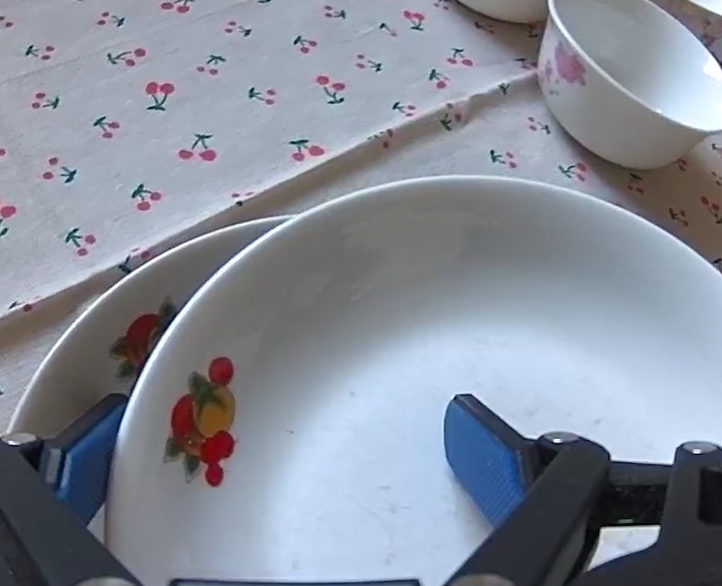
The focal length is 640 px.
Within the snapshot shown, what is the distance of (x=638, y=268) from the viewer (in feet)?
0.56

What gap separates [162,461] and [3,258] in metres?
0.11

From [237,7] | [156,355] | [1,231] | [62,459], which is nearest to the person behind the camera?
[62,459]

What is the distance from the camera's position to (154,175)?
0.23 m

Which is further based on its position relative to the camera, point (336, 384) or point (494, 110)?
point (494, 110)

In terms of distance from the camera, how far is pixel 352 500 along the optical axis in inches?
5.93

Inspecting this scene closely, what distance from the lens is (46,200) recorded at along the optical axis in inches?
8.18

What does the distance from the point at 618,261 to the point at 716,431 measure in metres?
0.06

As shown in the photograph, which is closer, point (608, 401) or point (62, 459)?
point (62, 459)

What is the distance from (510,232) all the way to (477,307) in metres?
0.02

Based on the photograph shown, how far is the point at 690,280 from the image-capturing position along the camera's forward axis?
0.17 meters

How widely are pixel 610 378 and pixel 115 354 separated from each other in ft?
0.44

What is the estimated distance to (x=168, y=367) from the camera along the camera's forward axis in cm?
13.8

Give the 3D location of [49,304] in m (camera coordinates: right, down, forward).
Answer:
(-0.099, 0.005, 0.188)

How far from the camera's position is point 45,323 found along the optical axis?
18.5cm

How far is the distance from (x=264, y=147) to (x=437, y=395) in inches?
5.15

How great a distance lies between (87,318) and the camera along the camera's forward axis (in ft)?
0.49

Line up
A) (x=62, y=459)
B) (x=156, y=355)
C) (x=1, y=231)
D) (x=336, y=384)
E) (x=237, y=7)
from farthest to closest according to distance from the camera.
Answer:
(x=237, y=7)
(x=1, y=231)
(x=336, y=384)
(x=156, y=355)
(x=62, y=459)

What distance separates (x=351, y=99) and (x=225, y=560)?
7.94 inches

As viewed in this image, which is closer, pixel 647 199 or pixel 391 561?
pixel 391 561

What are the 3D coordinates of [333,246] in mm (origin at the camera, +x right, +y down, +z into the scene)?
(-7, -12, 162)

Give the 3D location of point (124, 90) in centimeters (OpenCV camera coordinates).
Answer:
(-9.7, -8.4, 24.4)

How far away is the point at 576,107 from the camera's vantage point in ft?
0.89
